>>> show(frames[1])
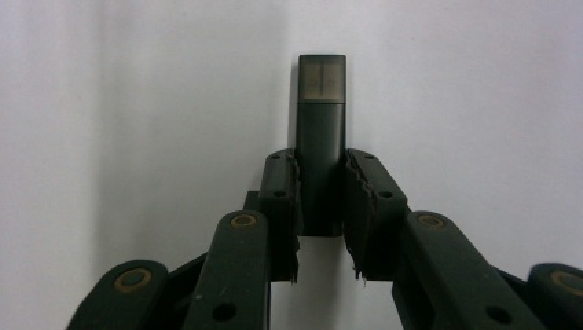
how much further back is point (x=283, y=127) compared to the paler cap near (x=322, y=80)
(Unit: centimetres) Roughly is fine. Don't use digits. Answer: Two centimetres
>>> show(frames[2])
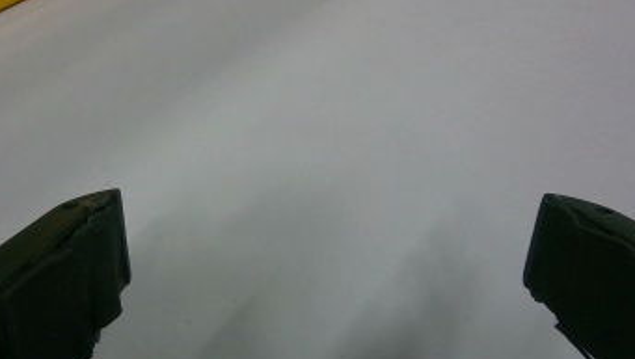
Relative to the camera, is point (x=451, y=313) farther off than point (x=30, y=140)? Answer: No
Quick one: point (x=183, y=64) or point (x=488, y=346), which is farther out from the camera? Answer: Point (x=183, y=64)
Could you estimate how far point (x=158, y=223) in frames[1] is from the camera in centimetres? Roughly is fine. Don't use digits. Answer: Eleven centimetres
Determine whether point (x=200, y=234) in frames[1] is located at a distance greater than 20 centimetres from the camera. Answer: No
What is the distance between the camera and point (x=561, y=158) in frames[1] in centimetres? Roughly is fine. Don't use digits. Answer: Eleven centimetres
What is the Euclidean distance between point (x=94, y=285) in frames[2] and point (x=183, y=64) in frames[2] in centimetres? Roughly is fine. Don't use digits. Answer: Fourteen centimetres
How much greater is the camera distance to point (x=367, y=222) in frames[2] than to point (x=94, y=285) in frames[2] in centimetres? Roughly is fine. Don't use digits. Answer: Eight centimetres
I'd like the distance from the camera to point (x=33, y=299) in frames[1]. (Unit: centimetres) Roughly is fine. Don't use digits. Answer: Twelve centimetres
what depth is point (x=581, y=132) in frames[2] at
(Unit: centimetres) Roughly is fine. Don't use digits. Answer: Eighteen centimetres
